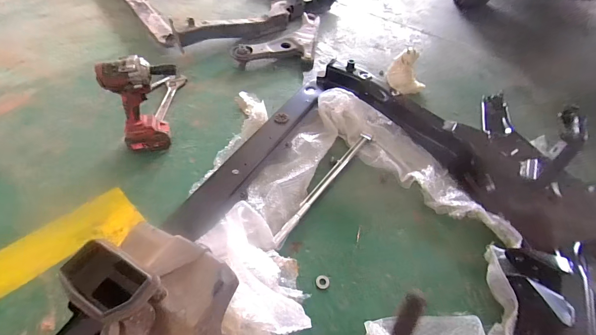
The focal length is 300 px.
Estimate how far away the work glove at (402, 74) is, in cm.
114.0
